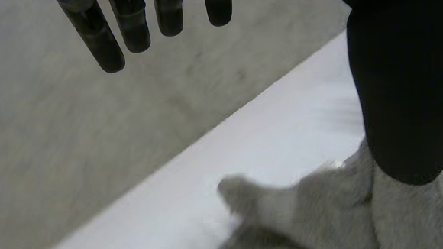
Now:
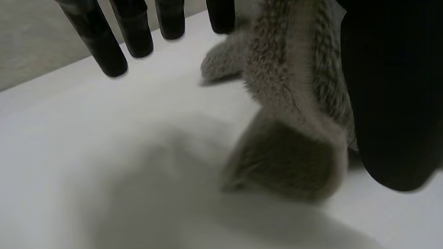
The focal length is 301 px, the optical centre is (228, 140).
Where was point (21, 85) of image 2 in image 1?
[140, 184]
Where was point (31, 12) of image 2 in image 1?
[142, 128]
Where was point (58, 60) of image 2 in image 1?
[162, 158]
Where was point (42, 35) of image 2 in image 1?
[150, 142]
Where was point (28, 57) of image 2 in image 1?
[142, 161]
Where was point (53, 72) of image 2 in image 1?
[161, 169]
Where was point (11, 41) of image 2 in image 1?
[131, 152]
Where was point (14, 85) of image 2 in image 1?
[135, 183]
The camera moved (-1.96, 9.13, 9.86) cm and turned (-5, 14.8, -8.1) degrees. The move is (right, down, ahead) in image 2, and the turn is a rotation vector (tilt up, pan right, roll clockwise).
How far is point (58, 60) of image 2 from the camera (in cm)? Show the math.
Match in image 1: (162, 158)
Lens distortion: small
Corrected for the turn = (162, 158) rotated by (5, -14.8, 8.1) degrees = (74, 116)
Disparity in y = 116 - 60 = 56 px
Pixels from centre = 116 - 140 = -24 px
Depth = (focal length * move down - pixels from centre * move ahead) / disparity = (301 * 9.13 - (-24) * 9.86) / 56 = (2748.13 - (-236.64)) / 56 = 2984.77 / 56 = 53.3 cm
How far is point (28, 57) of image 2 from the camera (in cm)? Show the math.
Match in image 1: (142, 161)
Lens distortion: small
Corrected for the turn = (142, 161) rotated by (5, -14.8, 8.1) degrees = (49, 116)
Disparity in y = 116 - 57 = 59 px
Pixels from centre = 116 - 140 = -24 px
Depth = (focal length * move down - pixels from centre * move ahead) / disparity = (301 * 9.13 - (-24) * 9.86) / 59 = (2748.13 - (-236.64)) / 59 = 2984.77 / 59 = 50.6 cm
